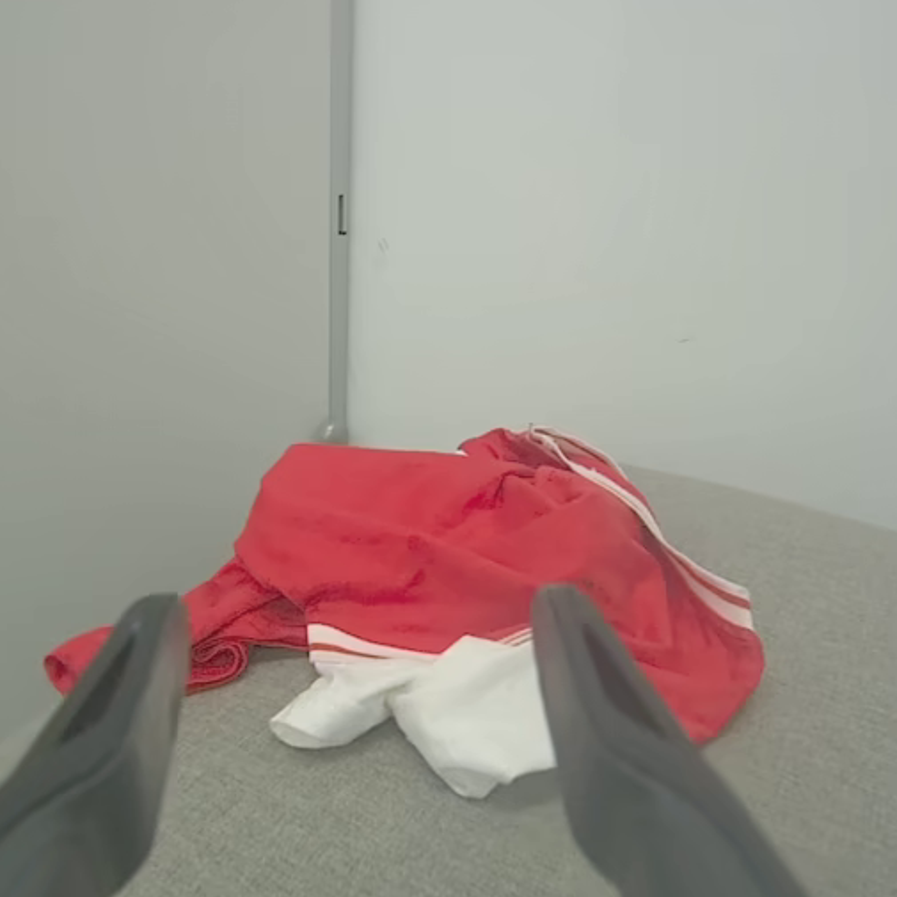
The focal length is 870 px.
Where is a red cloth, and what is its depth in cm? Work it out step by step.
Location: (400, 547)
Edge pixels: (235, 546), (749, 598)
Apparent size = sqrt((749 - 235)^2 + (598 - 546)^2) = 517 px
Physical size ≈ 21.5 cm
Depth = focal length * physical size / apparent size = 870 * 21.5 / 517 = 36.2 cm
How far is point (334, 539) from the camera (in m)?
0.37
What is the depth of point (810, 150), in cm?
60.7
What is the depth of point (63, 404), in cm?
63.5
